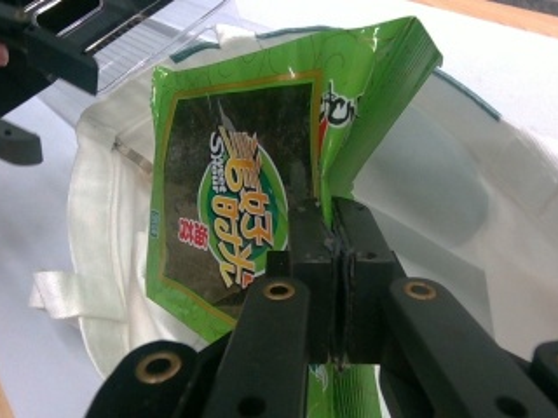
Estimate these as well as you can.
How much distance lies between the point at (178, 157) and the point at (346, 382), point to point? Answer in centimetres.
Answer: 12.2 cm
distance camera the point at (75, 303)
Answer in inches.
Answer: 7.5 in
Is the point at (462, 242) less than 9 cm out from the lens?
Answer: no
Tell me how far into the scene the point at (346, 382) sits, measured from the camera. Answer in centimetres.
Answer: 8.3 cm
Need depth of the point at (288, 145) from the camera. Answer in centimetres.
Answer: 11.1 cm
